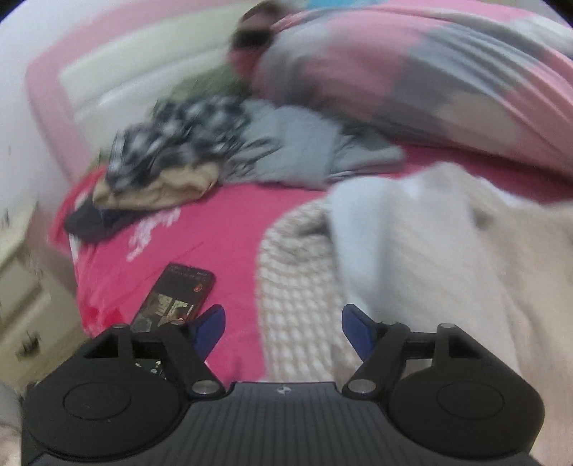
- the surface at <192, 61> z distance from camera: 67.4 centimeters.
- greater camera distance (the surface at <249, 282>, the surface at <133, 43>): The surface at <133, 43>.
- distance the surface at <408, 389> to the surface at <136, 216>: 40.5 centimeters.
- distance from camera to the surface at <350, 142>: 37.6 centimeters.
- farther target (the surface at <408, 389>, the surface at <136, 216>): The surface at <136, 216>.
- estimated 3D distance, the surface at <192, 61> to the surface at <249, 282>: 80.8 centimeters.
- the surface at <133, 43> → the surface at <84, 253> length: 69.4 centimeters.
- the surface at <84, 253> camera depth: 33.2 centimeters.
